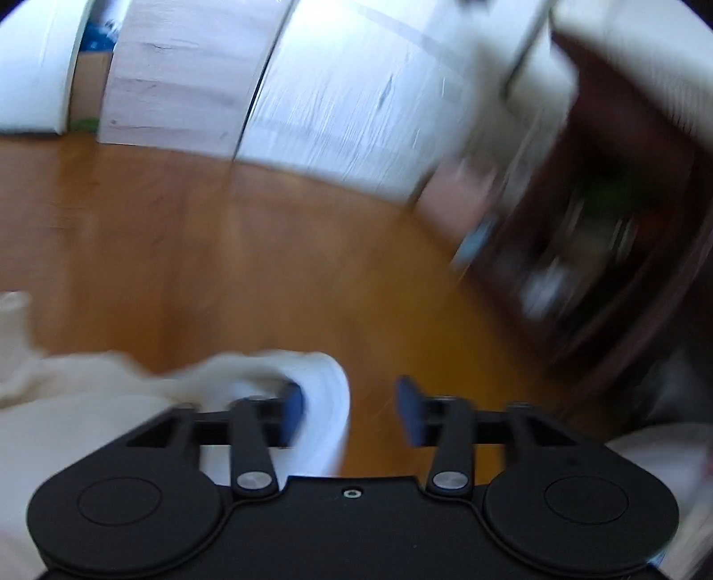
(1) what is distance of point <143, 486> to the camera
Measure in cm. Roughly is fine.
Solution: About 4cm from the camera.
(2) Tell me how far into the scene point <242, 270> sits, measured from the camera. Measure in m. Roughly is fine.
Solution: Close to 0.47m.
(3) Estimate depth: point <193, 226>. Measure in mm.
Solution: The depth is 492mm.
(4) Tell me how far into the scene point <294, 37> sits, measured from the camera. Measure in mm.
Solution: Estimated at 639mm.
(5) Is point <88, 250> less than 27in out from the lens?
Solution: Yes.
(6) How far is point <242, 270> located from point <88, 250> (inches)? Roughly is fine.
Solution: roughly 9in
